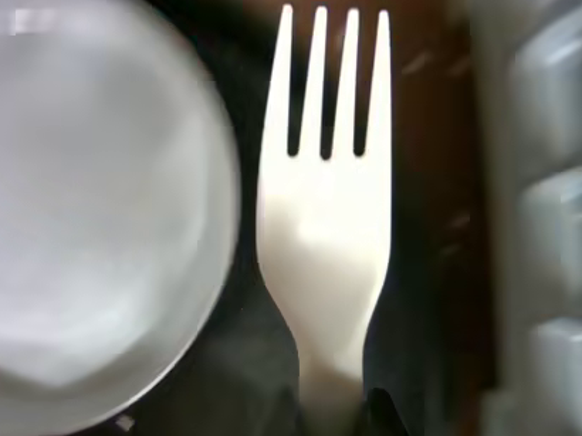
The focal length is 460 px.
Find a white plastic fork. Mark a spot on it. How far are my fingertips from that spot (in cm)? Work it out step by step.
Where the fingertips would meet: pixel (328, 413), depth ≈ 9.5 cm
White plastic fork: pixel (322, 196), depth ≈ 10.6 cm
Forward = object depth - fingertip depth = 10.6 - 9.5 = 1.1 cm
Right of the fingertips ≈ -0.1 cm
Down from the fingertips ≈ -4.6 cm
Distance = √(forward² + right² + down²) = √(1.1² + (-0.1)² + (-4.6)²) = 4.7 cm
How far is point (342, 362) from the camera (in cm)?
9.5
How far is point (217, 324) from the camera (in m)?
0.195
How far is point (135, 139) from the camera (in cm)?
20.1
